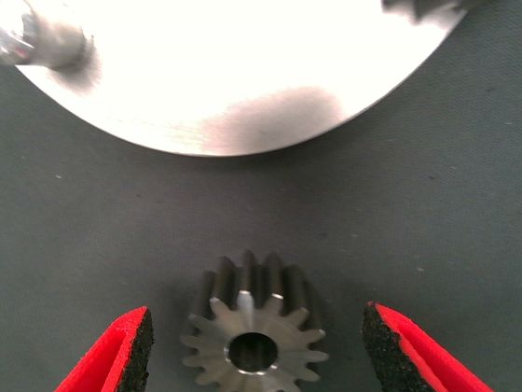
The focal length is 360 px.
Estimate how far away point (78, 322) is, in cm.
13.5
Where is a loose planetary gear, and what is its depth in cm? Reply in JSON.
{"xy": [253, 343], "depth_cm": 10.9}
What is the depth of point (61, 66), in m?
0.090
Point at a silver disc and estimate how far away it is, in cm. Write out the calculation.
Location: (234, 76)
Endpoints: (27, 78), (405, 78)
Apparent span = 405 - 27 = 378 px
Physical span ~ 10.0 cm
Distance = focal length * physical span / apparent span = 360 * 10.0 / 378 = 9.5 cm
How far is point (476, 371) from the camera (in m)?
0.128
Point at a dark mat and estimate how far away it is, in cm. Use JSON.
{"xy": [37, 251], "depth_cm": 12.4}
